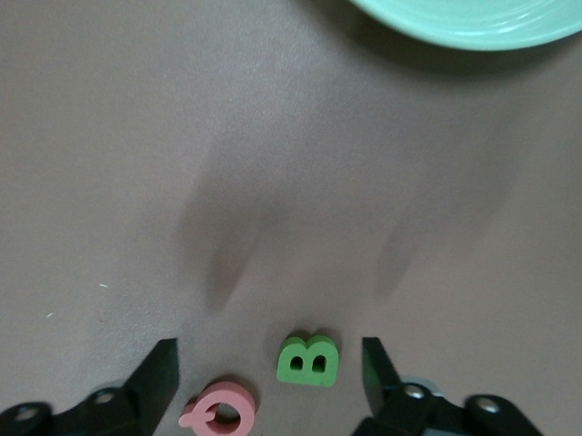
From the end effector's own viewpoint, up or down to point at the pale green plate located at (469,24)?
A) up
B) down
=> A) up
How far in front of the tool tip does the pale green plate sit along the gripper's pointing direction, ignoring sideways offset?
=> 0.011 meters
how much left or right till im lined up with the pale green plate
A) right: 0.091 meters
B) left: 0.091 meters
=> A) right: 0.091 meters
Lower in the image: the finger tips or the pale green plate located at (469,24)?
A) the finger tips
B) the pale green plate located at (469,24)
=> A) the finger tips
